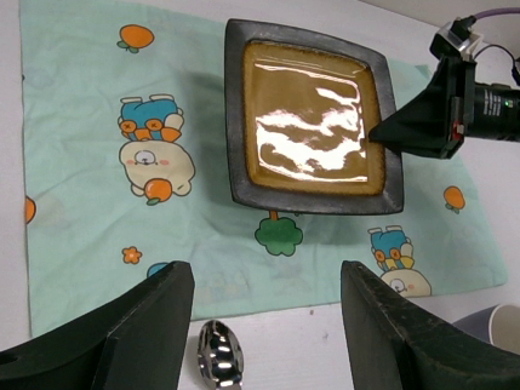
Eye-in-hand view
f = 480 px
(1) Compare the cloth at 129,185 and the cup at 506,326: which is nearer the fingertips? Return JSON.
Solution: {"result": "cloth"}
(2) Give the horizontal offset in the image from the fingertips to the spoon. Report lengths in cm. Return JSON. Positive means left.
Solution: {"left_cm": 4.3}
